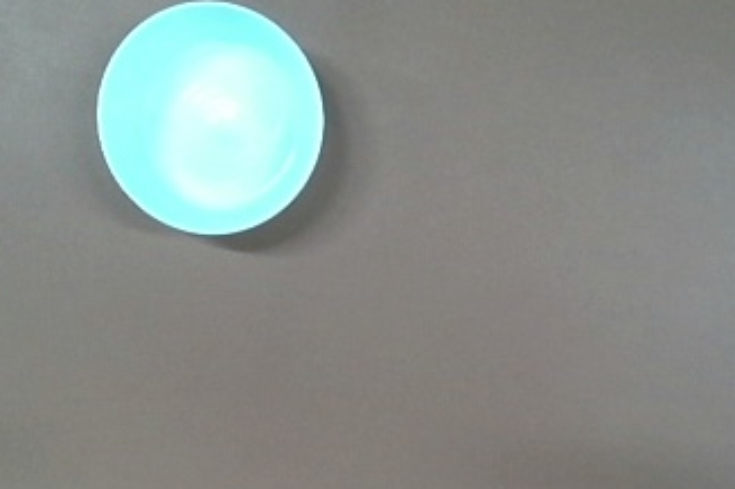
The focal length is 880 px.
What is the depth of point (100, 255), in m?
0.515
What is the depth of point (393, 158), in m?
0.505
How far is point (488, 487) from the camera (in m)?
0.538
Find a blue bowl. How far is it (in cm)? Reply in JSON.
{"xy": [210, 100], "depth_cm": 49.2}
